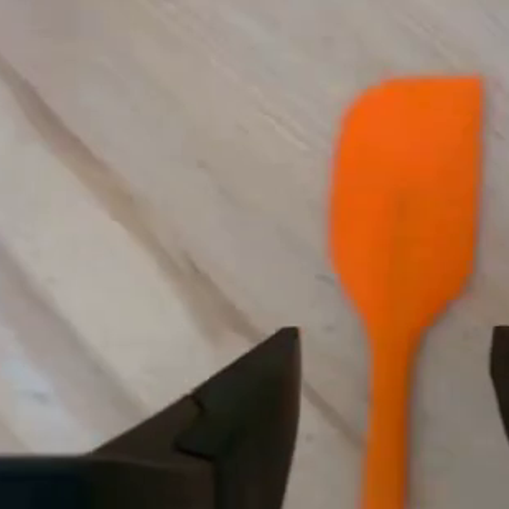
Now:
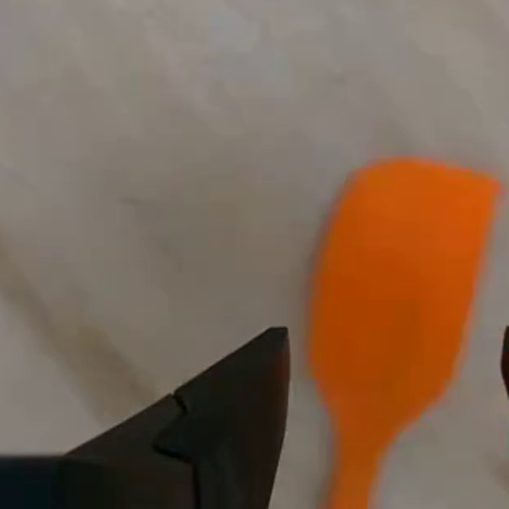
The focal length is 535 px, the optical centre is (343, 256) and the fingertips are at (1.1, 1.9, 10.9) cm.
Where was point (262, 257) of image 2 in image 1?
[292, 186]
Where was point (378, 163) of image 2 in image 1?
[368, 90]
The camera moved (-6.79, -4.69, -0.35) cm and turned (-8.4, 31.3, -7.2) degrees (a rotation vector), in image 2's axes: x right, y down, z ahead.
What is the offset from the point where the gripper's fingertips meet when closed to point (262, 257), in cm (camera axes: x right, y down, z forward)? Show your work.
In image 1: (292, 186)
Lens distortion: small
Without the rotation = (292, 186) rotated by (8.4, -31.3, 7.2) degrees = (-46, 45)
Disparity in x = -46 - 262 = -308 px
Pixels from centre = -46 - 343 = -389 px
Depth = (focal length * move right - pixels from centre * move ahead) / disparity = (535 * (-6.79) - (-389) * (-0.35)) / (-308) = (-3632.65 - 136.15) / (-308) = -3768.8 / (-308) = 12.2 cm
Right of the camera = (x - centre x) * depth / focal length = (262 - 343) * 12.2 / 535 = -1.8 cm
Down from the camera = (y - centre y) * depth / focal length = (257 - 256) * 12.2 / 535 = 0.0 cm
Offset = (right, down, depth) - fingertips = (-1.8, 0.0, 12.2) - (1.1, 1.9, 10.9) = (-2.9, -1.9, 1.3) cm
Is that point where the fingertips would close? no
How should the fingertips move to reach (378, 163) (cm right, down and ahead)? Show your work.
In image 1: (368, 90)
Lens distortion: small
Without the rotation = (368, 90) rotated by (8.4, -31.3, 7.2) degrees = (75, -46)
Disparity in x = 75 - 378 = -303 px
Pixels from centre = 75 - 343 = -268 px
Depth = (focal length * move right - pixels from centre * move ahead) / disparity = (535 * (-6.79) - (-268) * (-0.35)) / (-303) = (-3632.65 - 93.8) / (-303) = -3726.45 / (-303) = 12.3 cm
Right of the camera = (x - centre x) * depth / focal length = (378 - 343) * 12.3 / 535 = 0.8 cm
Down from the camera = (y - centre y) * depth / focal length = (163 - 256) * 12.3 / 535 = -2.1 cm
Offset = (right, down, depth) - fingertips = (0.8, -2.1, 12.3) - (1.1, 1.9, 10.9) = (-0.3, -4.0, 1.4) cm
Is that point where the fingertips would close? no
